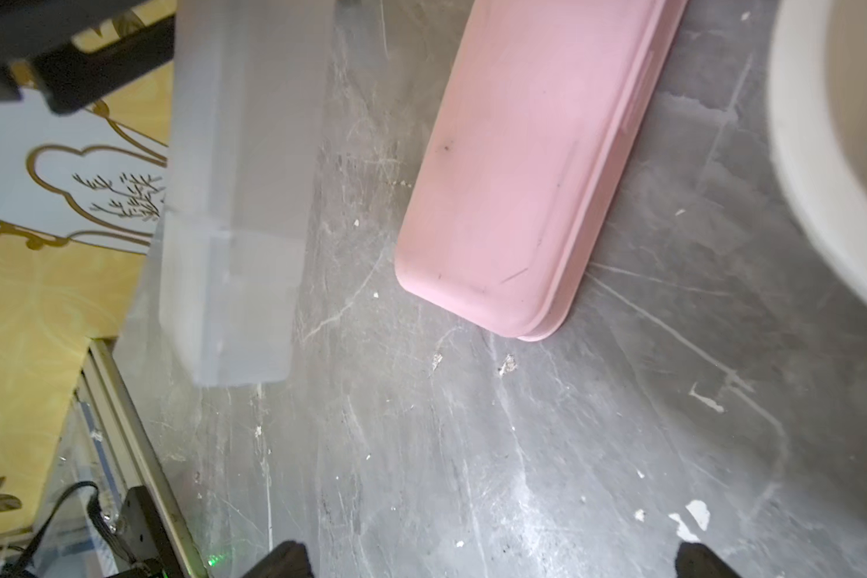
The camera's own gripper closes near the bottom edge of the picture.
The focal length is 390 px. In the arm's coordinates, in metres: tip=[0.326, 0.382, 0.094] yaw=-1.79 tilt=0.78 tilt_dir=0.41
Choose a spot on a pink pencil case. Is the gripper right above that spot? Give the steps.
Pink pencil case: at (529, 156)
Spot straight below the gripper: (585, 491)
Error right in the image ≈ -0.010 m
Error up in the image ≈ 0.131 m
Image right, in the arm's axes = (cos(yaw), sin(yaw)) = (cos(-1.79), sin(-1.79)) = (-0.217, -0.976)
Image up, in the arm's axes = (-sin(yaw), cos(yaw)) = (0.976, -0.217)
Move = error right × image right + error up × image up = -0.010 × (-0.217, -0.976) + 0.131 × (0.976, -0.217) = (0.130, -0.019) m
New position = tip + move = (0.326, 0.382) + (0.130, -0.019) = (0.456, 0.363) m
Distance to move = √(0.130² + (-0.019)²) = 0.131 m
Lined up (within 0.02 m)? 0.131 ≥ 0.02, so no
